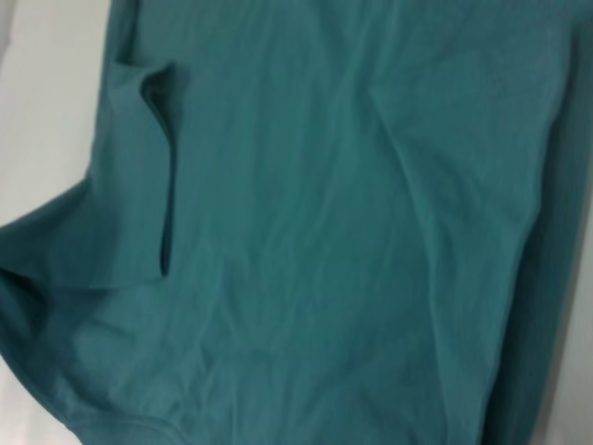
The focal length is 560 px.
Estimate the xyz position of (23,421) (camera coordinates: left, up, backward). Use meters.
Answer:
(0.255, -0.180, -0.520)

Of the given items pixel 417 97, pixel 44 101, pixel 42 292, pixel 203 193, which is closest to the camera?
pixel 417 97

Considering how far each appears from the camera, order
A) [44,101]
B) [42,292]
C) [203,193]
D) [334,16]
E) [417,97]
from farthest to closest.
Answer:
1. [44,101]
2. [42,292]
3. [203,193]
4. [334,16]
5. [417,97]

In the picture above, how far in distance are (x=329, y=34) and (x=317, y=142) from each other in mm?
62

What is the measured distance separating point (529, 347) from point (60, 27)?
641 millimetres

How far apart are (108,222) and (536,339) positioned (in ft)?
1.143

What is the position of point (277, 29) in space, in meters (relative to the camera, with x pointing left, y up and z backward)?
(0.015, 0.123, -0.354)

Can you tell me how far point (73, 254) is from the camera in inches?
18.53

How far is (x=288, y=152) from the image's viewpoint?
0.323m

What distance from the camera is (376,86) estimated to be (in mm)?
285

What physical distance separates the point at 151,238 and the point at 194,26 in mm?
164

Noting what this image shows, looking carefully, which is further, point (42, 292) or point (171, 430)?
point (42, 292)

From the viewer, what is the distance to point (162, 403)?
1.177 ft

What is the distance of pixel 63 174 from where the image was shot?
1.866ft

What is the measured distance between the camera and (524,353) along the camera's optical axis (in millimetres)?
229

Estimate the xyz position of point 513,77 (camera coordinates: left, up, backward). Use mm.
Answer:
(-88, 61, -235)

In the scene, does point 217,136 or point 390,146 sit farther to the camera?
point 217,136

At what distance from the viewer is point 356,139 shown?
0.945ft

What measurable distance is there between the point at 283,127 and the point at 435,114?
10.4 cm

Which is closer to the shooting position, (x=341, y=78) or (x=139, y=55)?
(x=341, y=78)

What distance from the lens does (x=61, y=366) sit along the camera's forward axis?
1.475 ft

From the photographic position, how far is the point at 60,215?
0.486 metres

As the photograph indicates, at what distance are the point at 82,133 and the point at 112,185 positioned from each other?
120mm
